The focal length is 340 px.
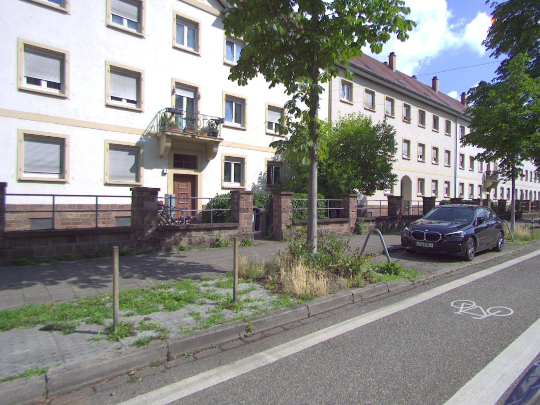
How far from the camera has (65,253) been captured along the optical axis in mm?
7149

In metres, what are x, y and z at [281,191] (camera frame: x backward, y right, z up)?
(-10.95, 0.39, 0.33)

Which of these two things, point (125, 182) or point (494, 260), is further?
point (125, 182)

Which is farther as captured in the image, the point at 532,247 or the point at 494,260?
the point at 532,247

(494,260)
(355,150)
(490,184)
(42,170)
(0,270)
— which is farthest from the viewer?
(490,184)

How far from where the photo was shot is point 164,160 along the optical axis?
1470 cm

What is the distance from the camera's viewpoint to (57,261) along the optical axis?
23.0 feet

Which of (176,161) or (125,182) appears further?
(176,161)

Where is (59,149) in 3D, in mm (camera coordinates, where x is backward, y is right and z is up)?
(-12399, -7696, 1861)

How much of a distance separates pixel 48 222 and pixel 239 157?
8.67 metres

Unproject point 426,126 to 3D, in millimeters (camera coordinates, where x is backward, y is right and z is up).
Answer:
(-29708, 13996, 6581)

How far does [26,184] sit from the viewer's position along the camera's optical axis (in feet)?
38.3

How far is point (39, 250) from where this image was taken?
6861mm

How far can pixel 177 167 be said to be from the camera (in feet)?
49.4

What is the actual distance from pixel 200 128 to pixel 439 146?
82.6 feet

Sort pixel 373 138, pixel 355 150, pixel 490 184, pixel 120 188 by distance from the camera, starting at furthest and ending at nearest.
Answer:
pixel 490 184, pixel 355 150, pixel 373 138, pixel 120 188

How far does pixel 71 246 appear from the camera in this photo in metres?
7.23

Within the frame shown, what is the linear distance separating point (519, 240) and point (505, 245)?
2.03 metres

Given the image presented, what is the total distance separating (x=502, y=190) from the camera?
141 feet

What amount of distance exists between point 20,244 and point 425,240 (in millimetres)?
9369

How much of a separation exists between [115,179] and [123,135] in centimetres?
174

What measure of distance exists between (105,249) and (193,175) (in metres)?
8.49

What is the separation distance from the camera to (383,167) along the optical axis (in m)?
16.7
